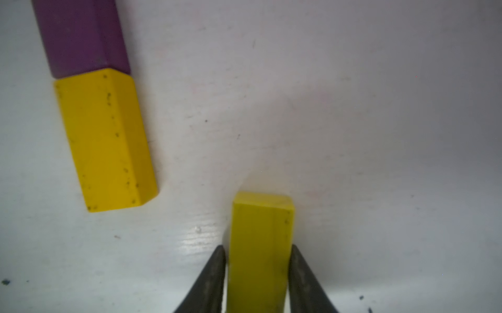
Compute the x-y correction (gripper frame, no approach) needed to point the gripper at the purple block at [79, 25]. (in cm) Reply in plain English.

To line the gripper up with the purple block at [79, 25] in its own frame, it should move 6.6 centimeters left and 9.9 centimeters up.

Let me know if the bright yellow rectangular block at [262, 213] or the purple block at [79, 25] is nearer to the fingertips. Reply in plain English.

The bright yellow rectangular block is closer.

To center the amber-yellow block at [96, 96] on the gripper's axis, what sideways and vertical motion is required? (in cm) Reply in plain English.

It's 6.2 centimeters left and 7.6 centimeters up in the gripper's frame.

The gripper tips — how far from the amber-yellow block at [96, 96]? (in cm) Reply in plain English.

About 9.9 centimeters straight-line.

